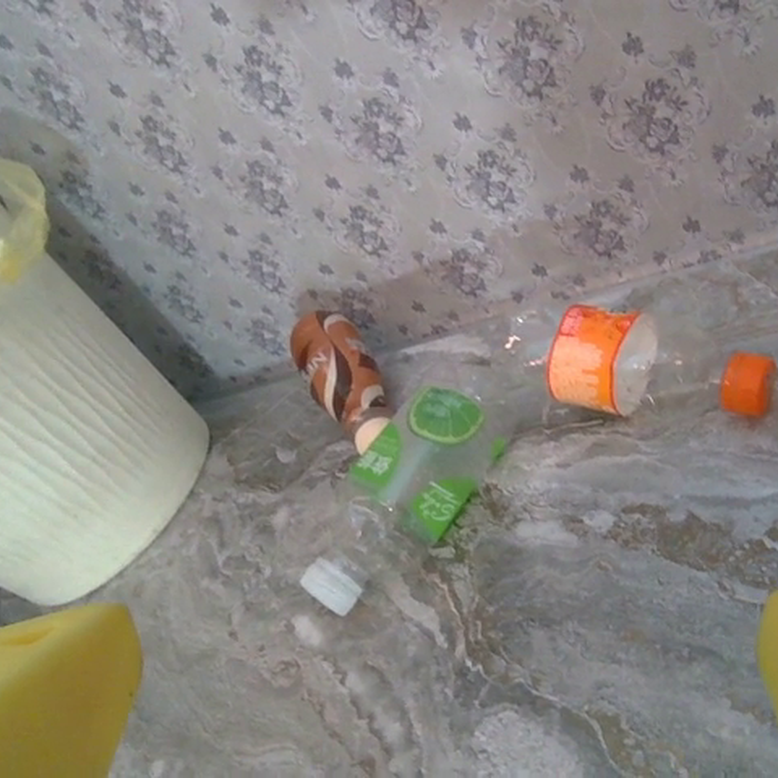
Operator: Subtracting the camera distance of the brown bottle near (x=336, y=365) from that of the orange cap near (x=748, y=381), is the result negative or positive?
1) positive
2) negative
Robot: 2) negative
Operator: Printed on a clear overhead transparency and flipped over, which side of the brown bottle near (x=336, y=365) would the orange cap near (x=748, y=381) show up on, left or right?
1) left
2) right
Robot: 1) left
Operator: From the camera's view, which side of the brown bottle near (x=336, y=365) should I push, right or left, to slide it away from the orange cap near (x=748, y=381)?
1) right
2) left
Robot: 1) right
